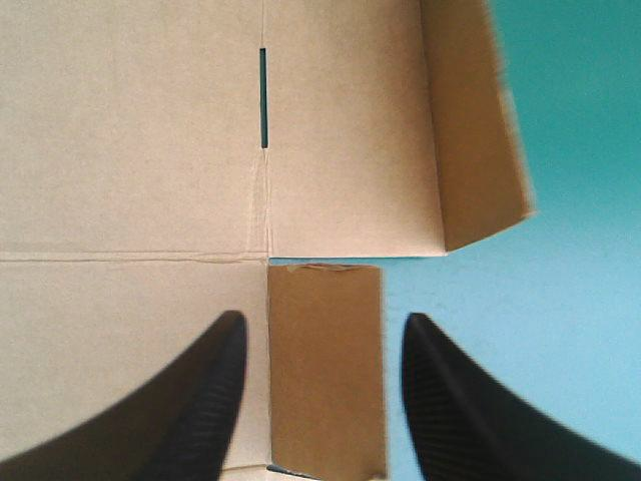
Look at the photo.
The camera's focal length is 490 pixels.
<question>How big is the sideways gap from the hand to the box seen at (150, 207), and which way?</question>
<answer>8.5 centimeters left.</answer>
